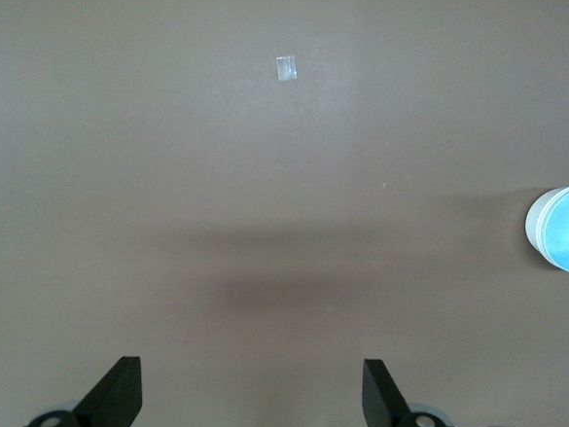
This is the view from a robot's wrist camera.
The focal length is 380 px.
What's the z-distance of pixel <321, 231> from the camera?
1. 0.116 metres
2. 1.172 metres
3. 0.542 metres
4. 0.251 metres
3

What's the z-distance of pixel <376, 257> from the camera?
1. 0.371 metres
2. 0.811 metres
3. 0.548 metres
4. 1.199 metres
3

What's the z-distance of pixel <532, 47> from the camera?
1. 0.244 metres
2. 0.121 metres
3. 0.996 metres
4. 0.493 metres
4

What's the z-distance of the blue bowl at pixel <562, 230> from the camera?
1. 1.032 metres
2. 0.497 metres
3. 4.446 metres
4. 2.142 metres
2

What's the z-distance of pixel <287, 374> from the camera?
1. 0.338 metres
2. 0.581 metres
2

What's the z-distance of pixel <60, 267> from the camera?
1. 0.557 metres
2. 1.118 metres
1

